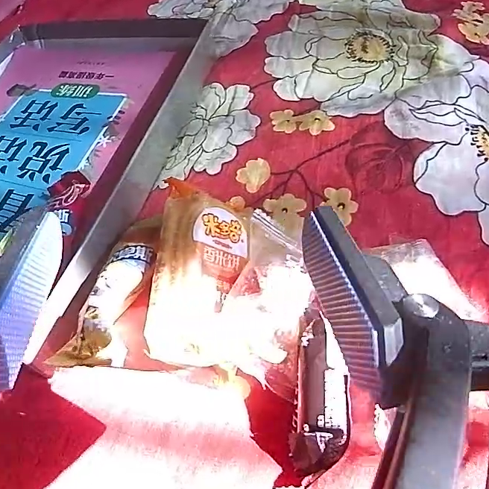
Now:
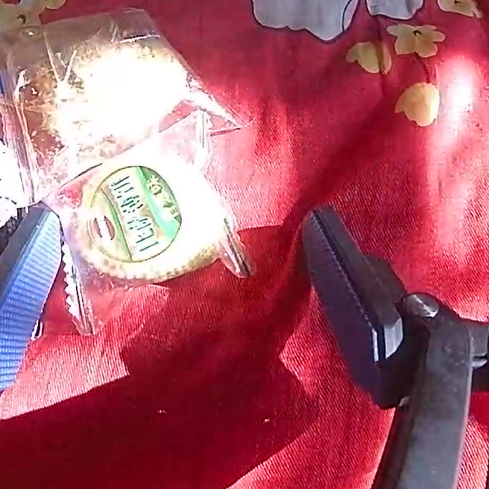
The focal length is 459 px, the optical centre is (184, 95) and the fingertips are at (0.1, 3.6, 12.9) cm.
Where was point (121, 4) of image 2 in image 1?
[393, 228]
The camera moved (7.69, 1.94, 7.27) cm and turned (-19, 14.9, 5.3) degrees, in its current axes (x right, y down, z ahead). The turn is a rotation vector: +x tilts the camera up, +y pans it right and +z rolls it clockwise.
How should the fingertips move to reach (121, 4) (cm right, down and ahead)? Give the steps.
Match in image 1: (393, 228)
Lens distortion: too large to triangulate
Estimated depth ≈ 17.7 cm
Right of the camera = (x - centre x) * depth / focal length = (121 - 184) * 17.7 / 459 = -2.4 cm
Down from the camera = (y - centre y) * depth / focal length = (4 - 95) * 17.7 / 459 = -3.5 cm
Offset = (right, down, depth) - fingertips = (-2.4, -3.5, 17.7) - (0.1, 3.6, 12.9) = (-2.5, -7.1, 4.8) cm
If I closed now, would that point be between the fingertips? no
